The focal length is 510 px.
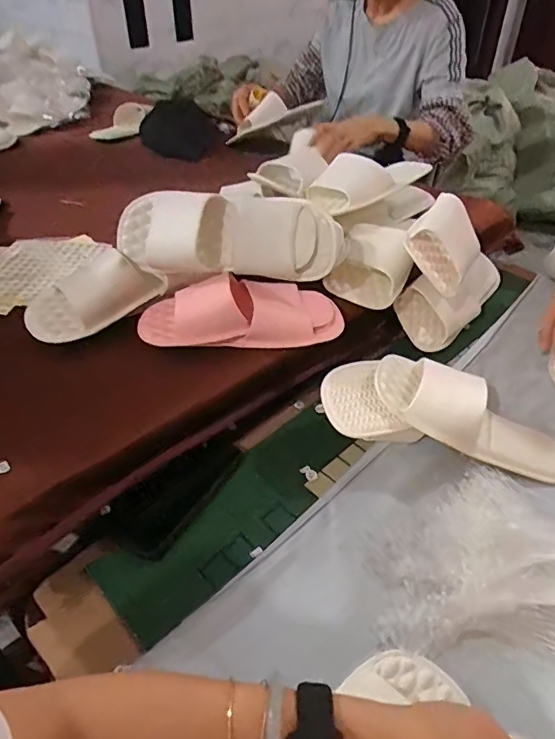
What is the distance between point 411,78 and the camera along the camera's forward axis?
1.154 meters

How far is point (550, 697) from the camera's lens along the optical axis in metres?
0.433

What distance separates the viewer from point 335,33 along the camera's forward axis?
45.82 inches

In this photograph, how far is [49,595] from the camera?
1.636ft

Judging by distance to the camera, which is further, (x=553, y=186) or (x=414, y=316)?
(x=553, y=186)

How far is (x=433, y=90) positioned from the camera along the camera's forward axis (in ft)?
3.723

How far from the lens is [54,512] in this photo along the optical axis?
0.461m

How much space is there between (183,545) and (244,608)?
9.8 cm

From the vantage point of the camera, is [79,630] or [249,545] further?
[249,545]

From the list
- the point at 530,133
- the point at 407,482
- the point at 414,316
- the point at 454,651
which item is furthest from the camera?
the point at 530,133

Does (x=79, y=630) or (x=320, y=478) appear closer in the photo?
(x=79, y=630)

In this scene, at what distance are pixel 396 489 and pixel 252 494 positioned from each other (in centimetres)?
16.3

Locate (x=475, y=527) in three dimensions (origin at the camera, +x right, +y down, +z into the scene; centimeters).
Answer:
(20.1, 16.0, 52.3)

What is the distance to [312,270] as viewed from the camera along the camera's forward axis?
608mm

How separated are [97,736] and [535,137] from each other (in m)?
2.646

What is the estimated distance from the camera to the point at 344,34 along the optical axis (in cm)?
116.7

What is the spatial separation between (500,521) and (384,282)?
0.340 m

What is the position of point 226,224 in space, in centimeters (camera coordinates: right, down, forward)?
(-6.0, -17.0, 60.4)

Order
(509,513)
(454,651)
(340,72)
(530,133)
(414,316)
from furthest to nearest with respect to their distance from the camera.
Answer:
(530,133), (340,72), (414,316), (509,513), (454,651)

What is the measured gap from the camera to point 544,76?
227.0 cm

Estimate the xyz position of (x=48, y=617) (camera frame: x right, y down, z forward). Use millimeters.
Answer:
(-218, 235, 488)

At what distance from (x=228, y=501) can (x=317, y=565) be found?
0.123m

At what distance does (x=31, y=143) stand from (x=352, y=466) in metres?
1.129
